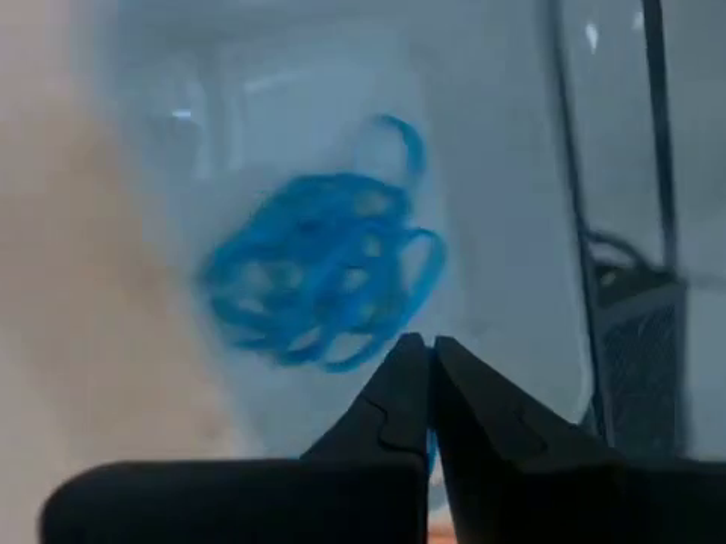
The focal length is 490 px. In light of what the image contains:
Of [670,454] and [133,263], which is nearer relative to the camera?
[133,263]

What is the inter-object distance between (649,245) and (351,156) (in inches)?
62.61

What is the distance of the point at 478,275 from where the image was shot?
0.246 m

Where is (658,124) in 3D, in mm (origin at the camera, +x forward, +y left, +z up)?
(1439, -897, 447)

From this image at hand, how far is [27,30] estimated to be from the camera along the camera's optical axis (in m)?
0.181

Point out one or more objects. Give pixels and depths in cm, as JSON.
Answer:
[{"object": "pale basket", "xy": [507, 180], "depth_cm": 20.2}]

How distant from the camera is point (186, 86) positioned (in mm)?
200

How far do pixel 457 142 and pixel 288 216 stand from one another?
0.084 meters

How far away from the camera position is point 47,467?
0.697ft

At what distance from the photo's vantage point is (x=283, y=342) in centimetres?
23.5

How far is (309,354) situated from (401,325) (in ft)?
0.162

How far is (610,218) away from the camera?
56.70 inches

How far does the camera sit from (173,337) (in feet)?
0.722

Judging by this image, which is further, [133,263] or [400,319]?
[400,319]

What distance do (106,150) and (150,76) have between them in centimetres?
3.4

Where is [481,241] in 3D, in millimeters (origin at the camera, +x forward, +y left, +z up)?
(234, -57, 15)

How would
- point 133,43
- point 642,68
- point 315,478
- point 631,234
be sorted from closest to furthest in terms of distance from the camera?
point 315,478 → point 133,43 → point 642,68 → point 631,234

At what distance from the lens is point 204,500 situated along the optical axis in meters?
0.036
